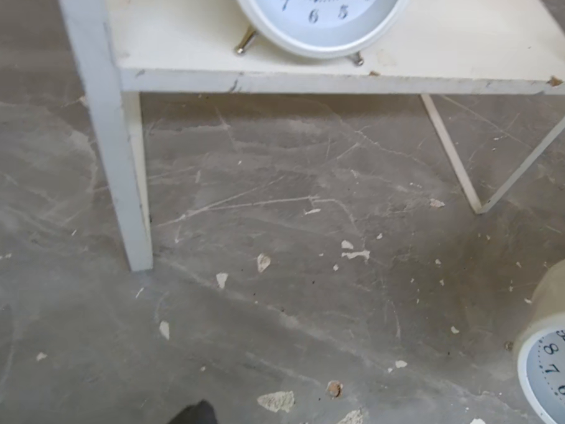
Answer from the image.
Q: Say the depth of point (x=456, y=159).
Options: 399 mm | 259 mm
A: 399 mm
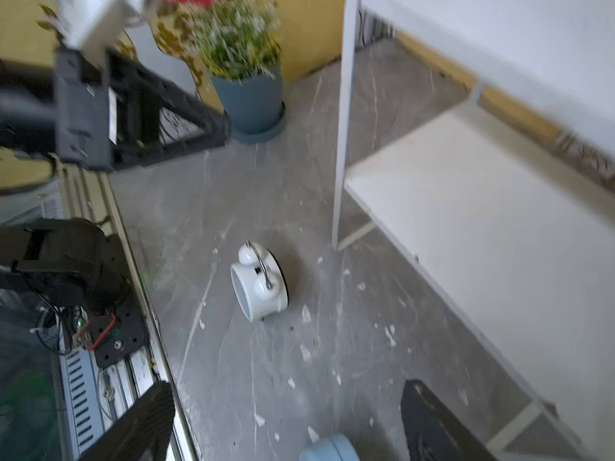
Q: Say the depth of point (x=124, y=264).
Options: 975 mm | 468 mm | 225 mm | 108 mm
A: 468 mm
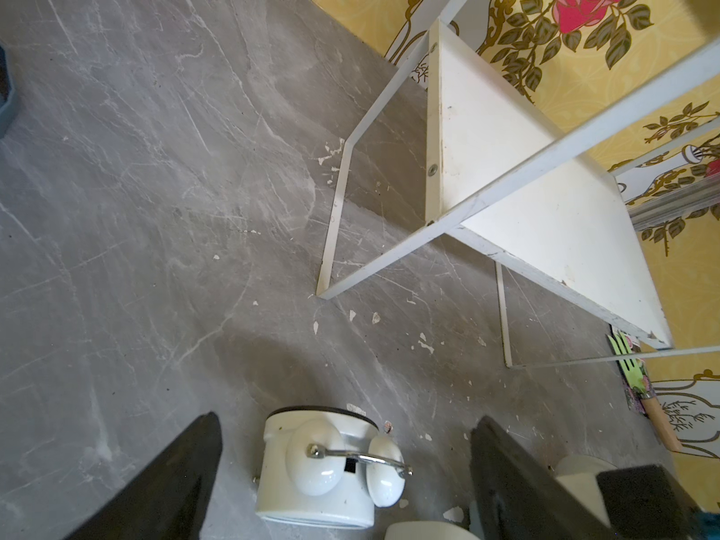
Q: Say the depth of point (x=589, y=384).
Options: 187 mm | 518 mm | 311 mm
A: 518 mm
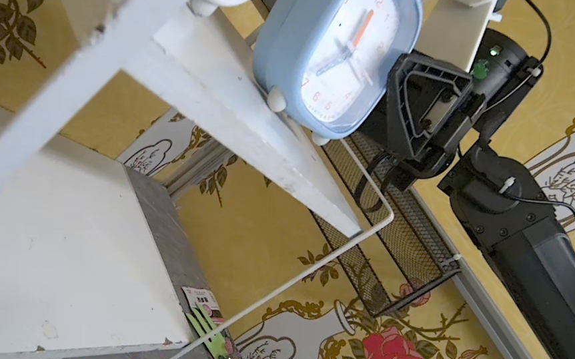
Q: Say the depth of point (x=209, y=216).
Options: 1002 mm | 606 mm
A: 1002 mm
